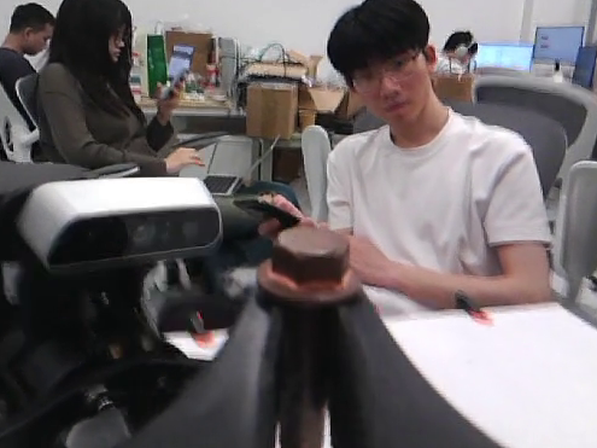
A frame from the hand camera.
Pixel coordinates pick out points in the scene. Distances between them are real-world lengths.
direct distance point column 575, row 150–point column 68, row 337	139.2 centimeters
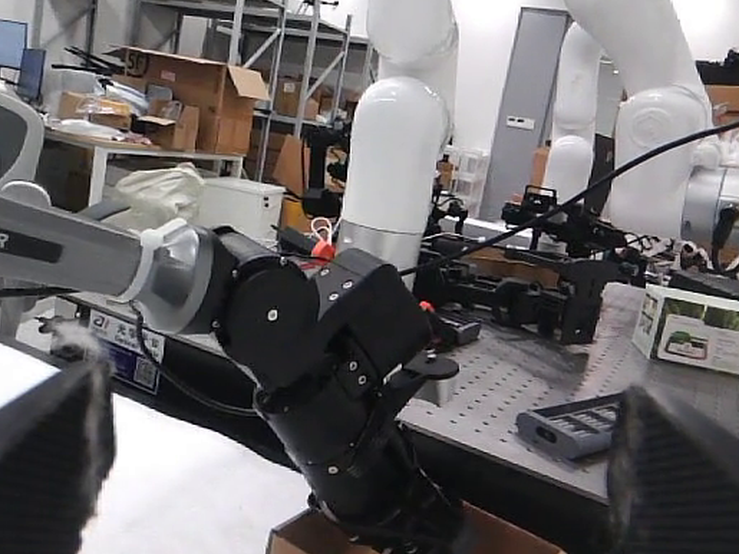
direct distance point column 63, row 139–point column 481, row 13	358.1 centimeters
